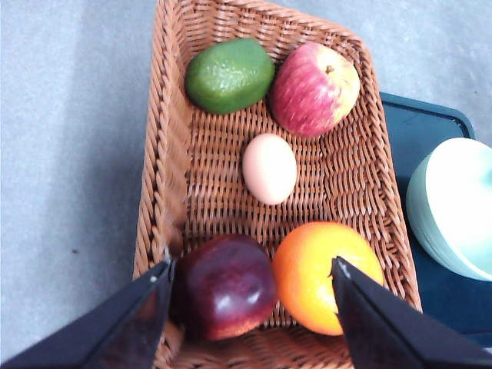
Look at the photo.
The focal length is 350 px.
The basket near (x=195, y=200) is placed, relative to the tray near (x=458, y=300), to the left in this shot.
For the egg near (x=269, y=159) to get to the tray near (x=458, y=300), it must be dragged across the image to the right.
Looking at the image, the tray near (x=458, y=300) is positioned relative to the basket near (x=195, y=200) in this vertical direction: down.
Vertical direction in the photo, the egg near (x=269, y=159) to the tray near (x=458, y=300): down.
